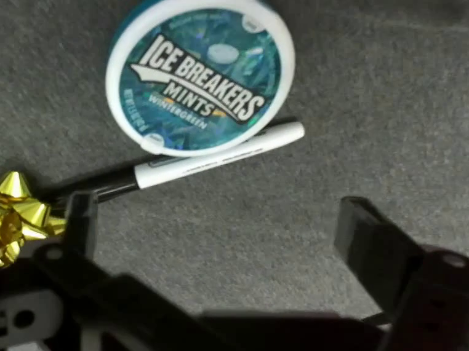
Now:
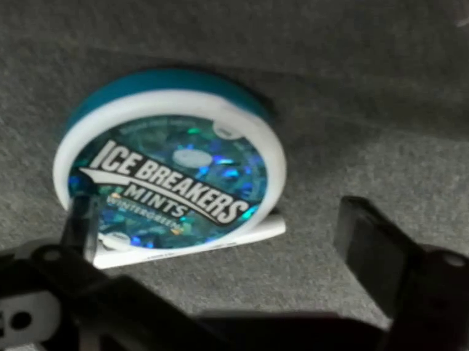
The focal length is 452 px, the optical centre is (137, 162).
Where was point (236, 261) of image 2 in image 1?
[264, 177]
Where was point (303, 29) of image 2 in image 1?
out of view
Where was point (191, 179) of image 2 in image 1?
[220, 76]
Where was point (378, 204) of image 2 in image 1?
[382, 104]
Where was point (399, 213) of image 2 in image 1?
[402, 113]
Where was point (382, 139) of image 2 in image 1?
[377, 37]
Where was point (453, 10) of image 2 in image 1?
out of view
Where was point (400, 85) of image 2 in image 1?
out of view
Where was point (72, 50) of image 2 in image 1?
out of view
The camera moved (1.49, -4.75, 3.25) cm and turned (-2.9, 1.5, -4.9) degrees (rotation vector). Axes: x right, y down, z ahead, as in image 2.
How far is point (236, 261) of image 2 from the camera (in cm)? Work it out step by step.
Match in image 1: (264, 177)
Lens distortion: small
Without the rotation = (264, 177) rotated by (2.9, -1.5, 4.9) degrees = (250, 164)
Disparity in y = 164 - 261 = -97 px
Pixels from centre = 164 - 162 = 2 px
Depth = (focal length * move down - pixels from centre * move ahead) / disparity = (452 * (-4.75) - 2 * 3.25) / (-97) = (-2147 - 6.5) / (-97) = -2153.5 / (-97) = 22.2 cm
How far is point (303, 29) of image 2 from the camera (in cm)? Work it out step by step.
Match in image 1: out of view, so can't triangulate
Depth by eye ≈ 13.3 cm
